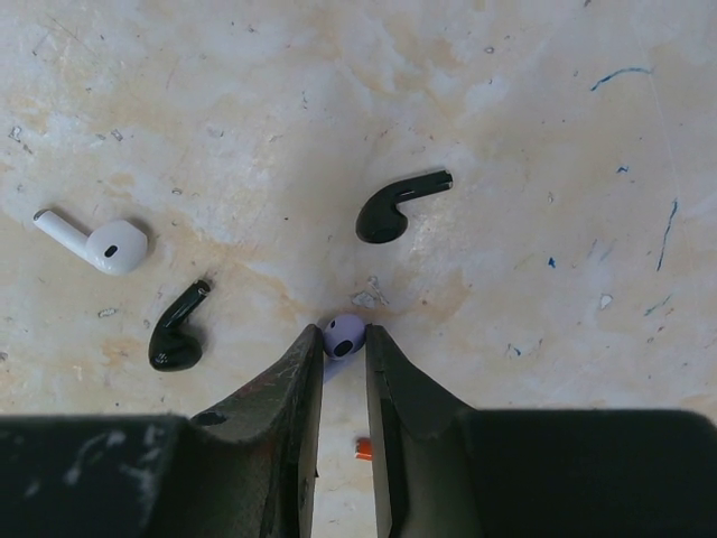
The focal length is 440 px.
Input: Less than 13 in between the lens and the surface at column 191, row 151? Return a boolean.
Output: True
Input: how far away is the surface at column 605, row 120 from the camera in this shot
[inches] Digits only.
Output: 5.1
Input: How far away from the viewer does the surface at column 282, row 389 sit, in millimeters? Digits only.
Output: 89
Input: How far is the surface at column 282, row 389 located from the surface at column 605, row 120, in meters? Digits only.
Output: 0.121
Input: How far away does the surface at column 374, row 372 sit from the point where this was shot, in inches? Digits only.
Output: 4.2
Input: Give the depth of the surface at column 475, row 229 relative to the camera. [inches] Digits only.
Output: 5.5
